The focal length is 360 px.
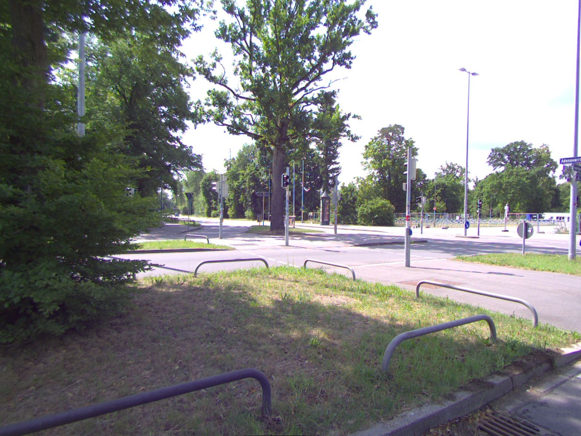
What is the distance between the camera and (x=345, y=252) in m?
13.3

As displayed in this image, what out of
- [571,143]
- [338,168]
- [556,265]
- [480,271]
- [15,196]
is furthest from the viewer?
[338,168]

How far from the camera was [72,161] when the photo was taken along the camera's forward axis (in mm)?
4499

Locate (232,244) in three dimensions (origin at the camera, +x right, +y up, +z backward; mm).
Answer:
(-2330, -1036, -14317)

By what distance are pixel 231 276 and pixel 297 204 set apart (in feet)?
229

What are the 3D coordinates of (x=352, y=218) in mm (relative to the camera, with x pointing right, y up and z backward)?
(10175, -77, -58738)

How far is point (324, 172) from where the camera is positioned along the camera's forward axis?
230 feet

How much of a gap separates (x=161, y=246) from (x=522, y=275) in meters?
10.9

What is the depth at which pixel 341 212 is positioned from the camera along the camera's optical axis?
6088 cm

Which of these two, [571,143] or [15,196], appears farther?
[571,143]

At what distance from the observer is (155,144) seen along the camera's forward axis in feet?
98.5

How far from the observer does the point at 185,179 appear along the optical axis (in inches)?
1375

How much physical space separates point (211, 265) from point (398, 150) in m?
75.4

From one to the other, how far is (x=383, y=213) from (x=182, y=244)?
45.8 metres

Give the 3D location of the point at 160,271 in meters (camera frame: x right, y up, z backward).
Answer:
(-3.21, -1.26, -8.73)

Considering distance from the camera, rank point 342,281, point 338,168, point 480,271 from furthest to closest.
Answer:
point 338,168, point 480,271, point 342,281

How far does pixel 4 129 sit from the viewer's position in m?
3.58

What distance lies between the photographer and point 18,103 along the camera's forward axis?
12.4 feet

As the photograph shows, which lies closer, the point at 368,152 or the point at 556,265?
the point at 556,265

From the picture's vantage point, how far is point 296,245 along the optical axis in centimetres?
1578

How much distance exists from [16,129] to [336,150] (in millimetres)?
66206

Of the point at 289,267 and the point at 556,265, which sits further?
the point at 556,265

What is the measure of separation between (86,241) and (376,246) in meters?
13.9
